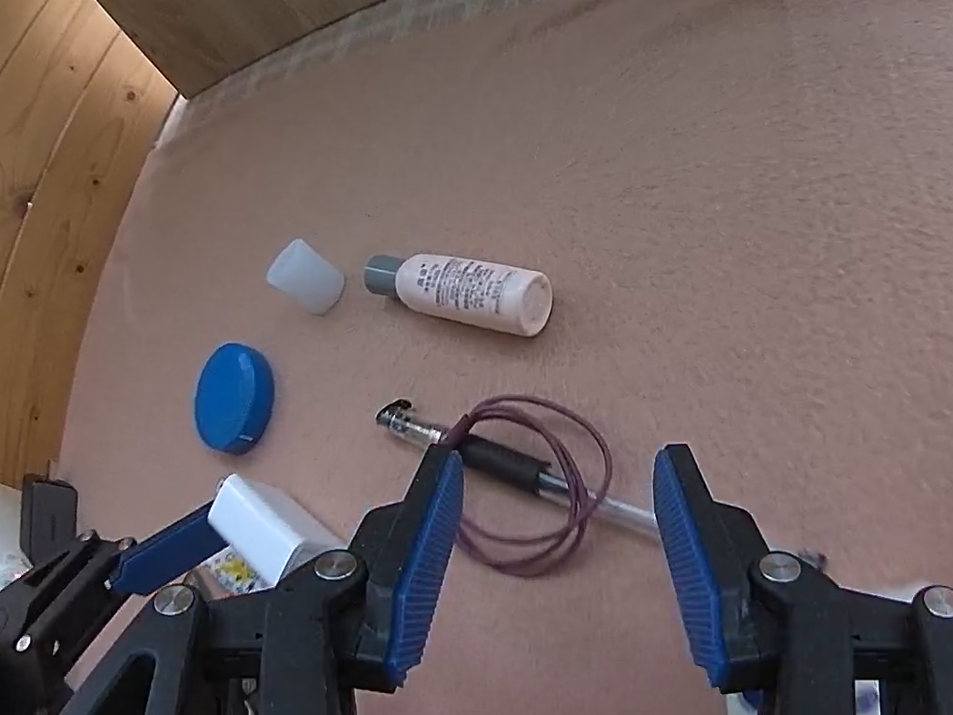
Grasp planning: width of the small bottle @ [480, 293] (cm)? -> The breadth of the small bottle @ [480, 293] is about 2.0 centimeters.
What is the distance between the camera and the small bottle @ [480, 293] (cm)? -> The depth of the small bottle @ [480, 293] is 17.1 centimeters.
